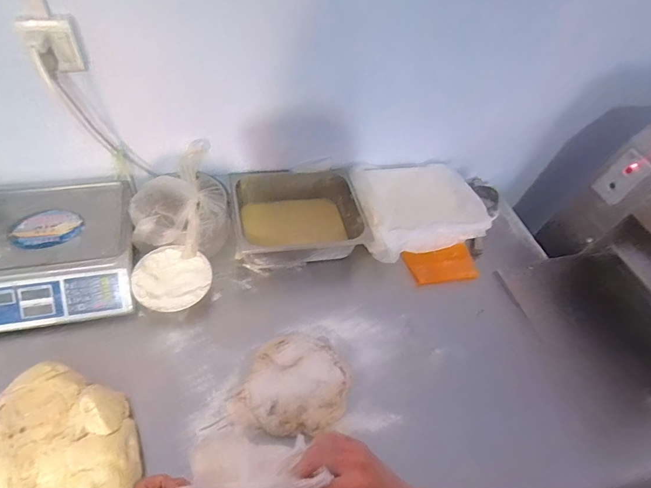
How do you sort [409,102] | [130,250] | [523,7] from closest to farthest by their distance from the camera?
[130,250] < [523,7] < [409,102]

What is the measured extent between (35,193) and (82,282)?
0.260 metres

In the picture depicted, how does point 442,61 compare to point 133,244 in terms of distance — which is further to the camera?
point 442,61

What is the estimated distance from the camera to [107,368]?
806 millimetres

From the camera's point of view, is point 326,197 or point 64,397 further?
point 326,197

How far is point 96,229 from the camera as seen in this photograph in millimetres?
776

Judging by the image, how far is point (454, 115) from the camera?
1.165 m

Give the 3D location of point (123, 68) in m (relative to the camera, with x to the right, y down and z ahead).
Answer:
(-0.460, -0.399, 0.811)

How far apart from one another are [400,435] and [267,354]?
299mm

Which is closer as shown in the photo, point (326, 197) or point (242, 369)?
point (242, 369)

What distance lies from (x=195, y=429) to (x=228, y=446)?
9.11 inches

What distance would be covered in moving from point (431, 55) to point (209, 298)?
0.910 metres

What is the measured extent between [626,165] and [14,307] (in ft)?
4.591

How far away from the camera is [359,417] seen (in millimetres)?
752

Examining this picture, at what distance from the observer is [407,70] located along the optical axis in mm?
1172

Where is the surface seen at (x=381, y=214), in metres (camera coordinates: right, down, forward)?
(0.137, -0.075, 0.991)

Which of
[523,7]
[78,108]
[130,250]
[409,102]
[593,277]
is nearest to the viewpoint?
[78,108]

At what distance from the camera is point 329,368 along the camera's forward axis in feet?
2.467

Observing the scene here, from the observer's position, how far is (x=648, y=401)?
893 mm

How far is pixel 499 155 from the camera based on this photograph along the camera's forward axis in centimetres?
115.5

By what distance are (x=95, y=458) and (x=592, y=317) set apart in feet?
3.762

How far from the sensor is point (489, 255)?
41.71 inches

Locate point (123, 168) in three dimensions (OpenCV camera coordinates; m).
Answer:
(-0.494, -0.185, 0.874)
